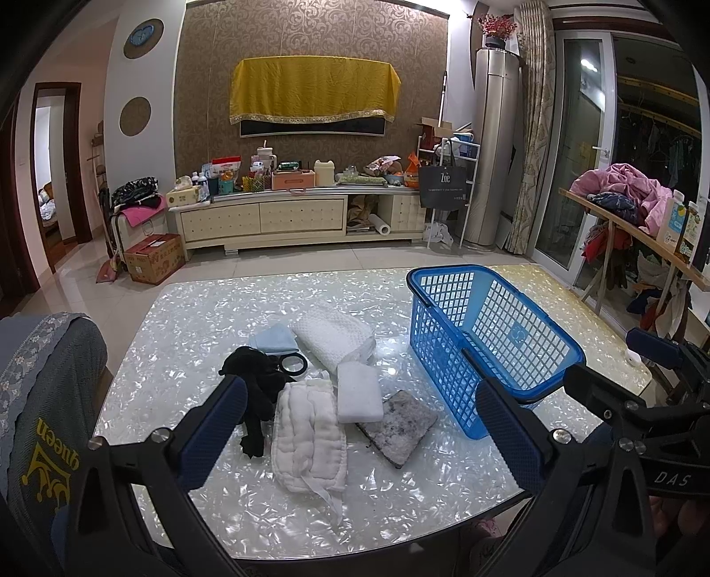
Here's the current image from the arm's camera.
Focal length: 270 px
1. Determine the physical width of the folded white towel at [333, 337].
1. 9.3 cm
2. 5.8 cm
1
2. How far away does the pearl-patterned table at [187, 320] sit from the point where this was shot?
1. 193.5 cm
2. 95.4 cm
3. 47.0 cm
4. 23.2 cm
3
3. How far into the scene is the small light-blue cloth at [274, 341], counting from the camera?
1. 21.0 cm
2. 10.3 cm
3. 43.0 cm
3
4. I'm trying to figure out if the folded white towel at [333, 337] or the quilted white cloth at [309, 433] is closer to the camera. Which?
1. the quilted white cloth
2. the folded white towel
1
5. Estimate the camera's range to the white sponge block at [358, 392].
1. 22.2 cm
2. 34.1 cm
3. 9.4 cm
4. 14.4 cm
2
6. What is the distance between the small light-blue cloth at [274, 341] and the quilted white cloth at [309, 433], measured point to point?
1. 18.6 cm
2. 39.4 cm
1
